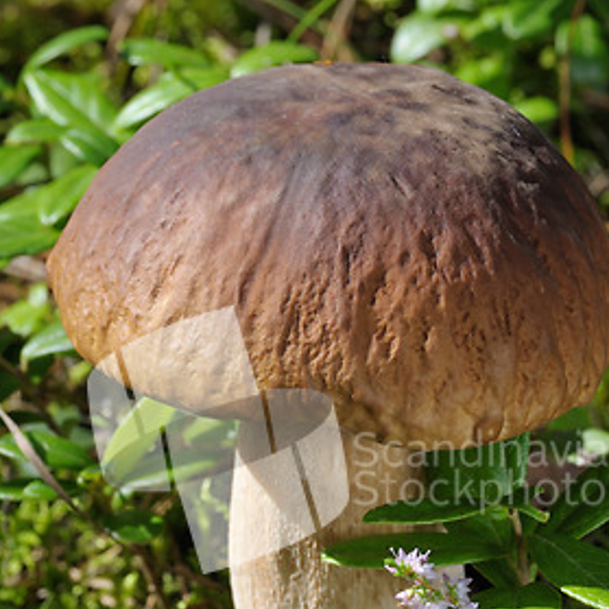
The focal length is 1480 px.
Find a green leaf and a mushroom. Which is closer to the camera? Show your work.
Green leaf: at (409, 542), depth ≈ 24.7 cm
Mushroom: at (356, 319), depth ≈ 22.3 cm
Depths: 22.3 < 24.7
Closer to the camera: mushroom
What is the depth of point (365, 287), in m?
0.224
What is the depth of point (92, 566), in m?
0.338
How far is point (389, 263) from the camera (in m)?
0.224
